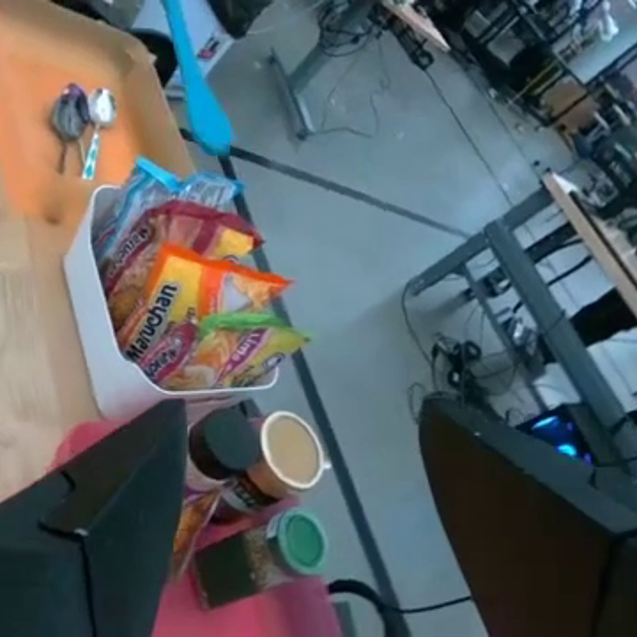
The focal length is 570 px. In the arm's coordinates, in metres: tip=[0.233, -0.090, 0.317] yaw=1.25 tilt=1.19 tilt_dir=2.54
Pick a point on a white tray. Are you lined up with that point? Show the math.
White tray: pixel (99, 337)
Where the gripper would land if lowered vertically: left of the picture
Error right in the picture: about 0.036 m
Error up in the picture: about 0.238 m
Picture right, in the arm's axes = (cos(yaw), sin(yaw)) = (cos(1.25), sin(1.25)) = (0.315, 0.949)
Picture up, in the arm's axes = (-sin(yaw), cos(yaw)) = (-0.949, 0.315)
Move = error right * picture right + error up * picture up = 0.036 * (0.315, 0.949) + 0.238 * (-0.949, 0.315) = (-0.215, 0.109) m
Target = tip + move = (0.233, -0.090) + (-0.215, 0.109) = (0.018, 0.019) m
Length of the move = sqrt((-0.215)^2 + 0.109^2) = 0.241 m
Lined up (within 0.02 m)? 0.241 >= 0.02, so no
